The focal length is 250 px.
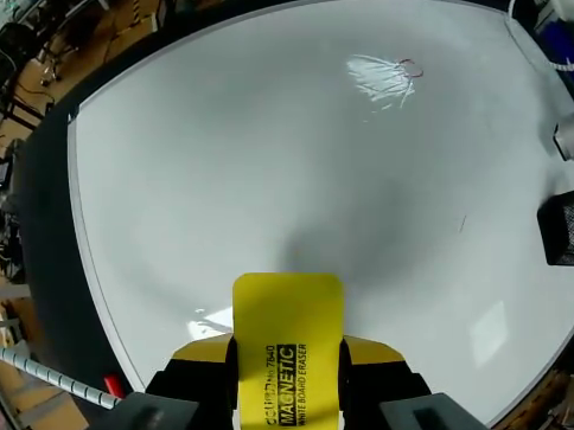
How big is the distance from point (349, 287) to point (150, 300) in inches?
6.49

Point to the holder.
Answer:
(569, 225)

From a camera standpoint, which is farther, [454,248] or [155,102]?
[155,102]

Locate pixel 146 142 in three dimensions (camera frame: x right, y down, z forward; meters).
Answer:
(-0.133, -0.070, 0.204)

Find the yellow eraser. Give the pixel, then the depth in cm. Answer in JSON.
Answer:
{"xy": [285, 354], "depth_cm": 9.0}

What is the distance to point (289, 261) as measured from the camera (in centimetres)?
18.3

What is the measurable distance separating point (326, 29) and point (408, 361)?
34.0cm

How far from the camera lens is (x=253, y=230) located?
0.188 m

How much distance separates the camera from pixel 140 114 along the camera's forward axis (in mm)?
210

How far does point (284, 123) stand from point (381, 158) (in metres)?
0.085

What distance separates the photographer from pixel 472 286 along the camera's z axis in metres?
0.173

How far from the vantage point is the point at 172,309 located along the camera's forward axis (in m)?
0.179

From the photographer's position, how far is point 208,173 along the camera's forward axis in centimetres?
19.6

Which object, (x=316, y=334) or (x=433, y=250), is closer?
(x=316, y=334)

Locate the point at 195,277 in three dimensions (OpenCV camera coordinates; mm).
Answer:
(-72, 49, 183)

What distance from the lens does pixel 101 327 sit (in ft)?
0.590

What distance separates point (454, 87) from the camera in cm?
20.5

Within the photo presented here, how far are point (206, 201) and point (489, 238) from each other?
0.842 feet
